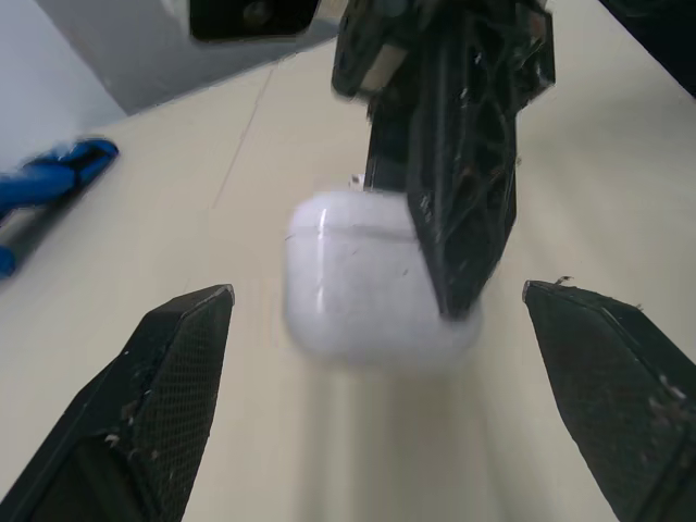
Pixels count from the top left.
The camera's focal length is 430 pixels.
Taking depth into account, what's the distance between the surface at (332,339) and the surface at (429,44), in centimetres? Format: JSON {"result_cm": 7.6}
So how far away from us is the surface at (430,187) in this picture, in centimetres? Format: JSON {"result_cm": 10.0}
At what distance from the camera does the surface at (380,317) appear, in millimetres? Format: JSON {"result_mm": 94}
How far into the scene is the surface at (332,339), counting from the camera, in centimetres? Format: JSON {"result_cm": 9.3}
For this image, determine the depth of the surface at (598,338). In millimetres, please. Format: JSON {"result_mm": 74}
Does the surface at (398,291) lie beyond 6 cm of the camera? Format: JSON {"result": true}
